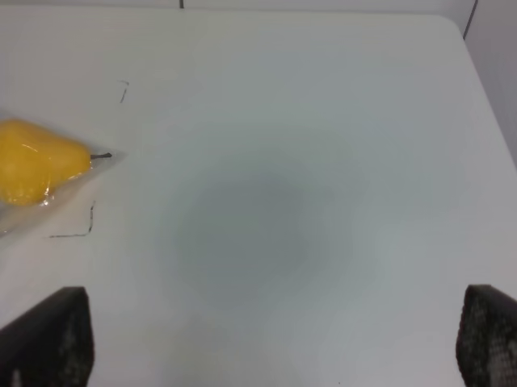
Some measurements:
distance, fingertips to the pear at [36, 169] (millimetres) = 371
